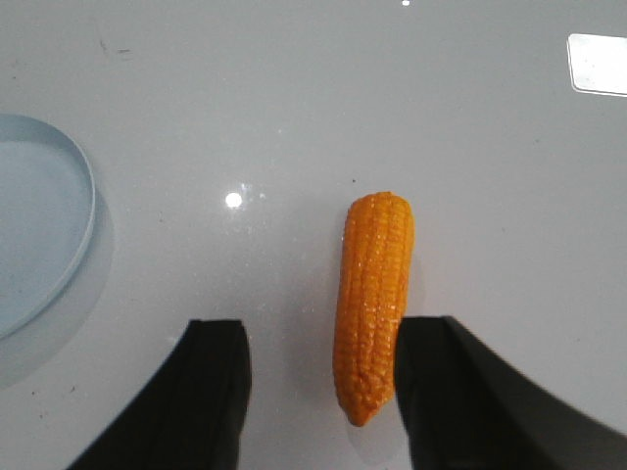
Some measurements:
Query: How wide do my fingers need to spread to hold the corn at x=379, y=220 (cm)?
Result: 3.8 cm.
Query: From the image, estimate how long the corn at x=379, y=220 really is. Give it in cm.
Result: 13.7 cm.
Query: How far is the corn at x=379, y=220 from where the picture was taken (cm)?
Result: 29.0 cm.
